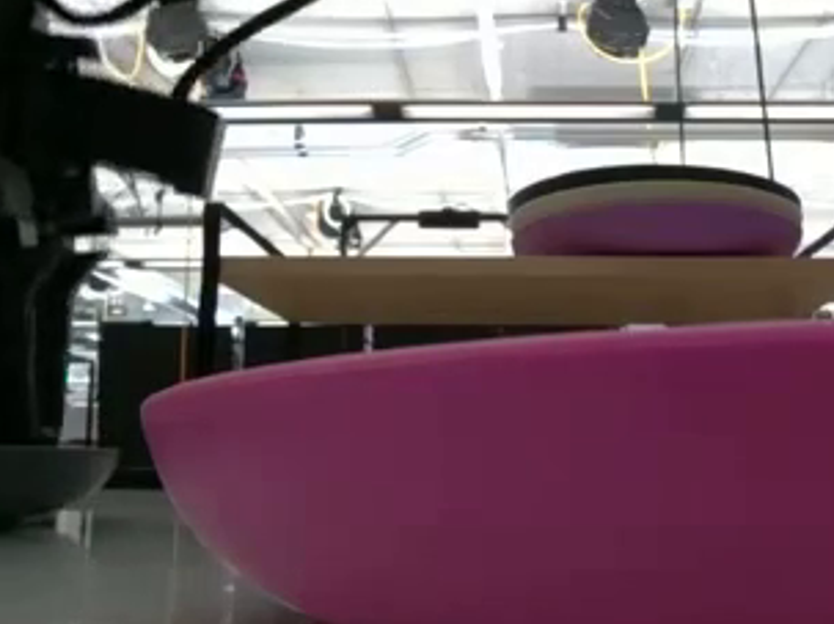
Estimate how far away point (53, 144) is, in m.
0.303
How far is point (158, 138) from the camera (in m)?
0.316
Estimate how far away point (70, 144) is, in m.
0.312
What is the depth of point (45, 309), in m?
0.355
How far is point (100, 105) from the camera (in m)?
0.310
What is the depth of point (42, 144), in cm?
30.2
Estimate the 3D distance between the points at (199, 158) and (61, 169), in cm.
4.8
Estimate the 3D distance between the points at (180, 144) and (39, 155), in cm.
4.5
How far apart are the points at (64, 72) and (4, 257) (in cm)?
7.3
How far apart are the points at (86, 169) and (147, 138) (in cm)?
5.2
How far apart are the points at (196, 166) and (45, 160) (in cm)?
4.8
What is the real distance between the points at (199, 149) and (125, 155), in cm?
2.5
